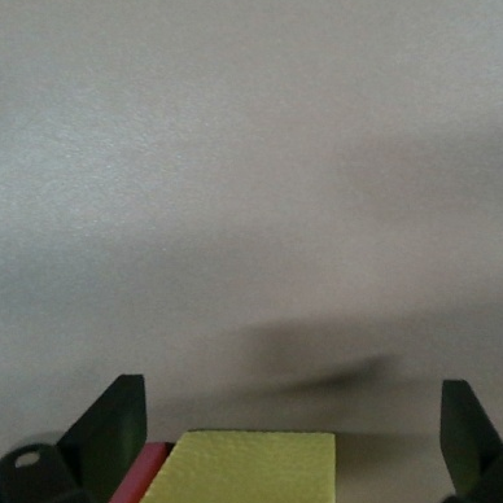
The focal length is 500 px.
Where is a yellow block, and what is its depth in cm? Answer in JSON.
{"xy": [219, 475], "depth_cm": 16.7}
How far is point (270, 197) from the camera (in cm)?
18.1
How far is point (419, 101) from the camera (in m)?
0.174
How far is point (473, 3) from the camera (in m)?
0.169
